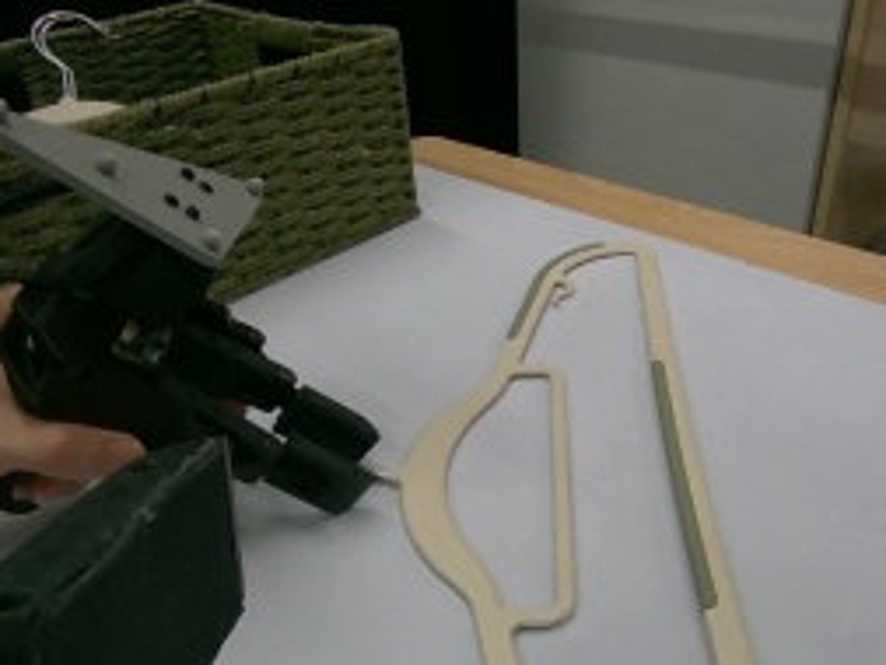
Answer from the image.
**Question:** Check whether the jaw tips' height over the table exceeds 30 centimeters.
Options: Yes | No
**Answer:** No

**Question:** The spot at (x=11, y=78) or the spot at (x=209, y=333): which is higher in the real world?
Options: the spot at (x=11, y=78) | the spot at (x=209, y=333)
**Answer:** the spot at (x=11, y=78)

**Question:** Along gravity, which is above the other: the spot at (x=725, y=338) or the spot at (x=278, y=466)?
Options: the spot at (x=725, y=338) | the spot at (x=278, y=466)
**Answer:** the spot at (x=278, y=466)

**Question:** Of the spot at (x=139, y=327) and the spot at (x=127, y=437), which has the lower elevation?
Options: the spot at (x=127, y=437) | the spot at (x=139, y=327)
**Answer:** the spot at (x=127, y=437)

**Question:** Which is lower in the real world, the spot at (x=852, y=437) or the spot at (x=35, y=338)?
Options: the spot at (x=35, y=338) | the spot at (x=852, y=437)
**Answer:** the spot at (x=852, y=437)

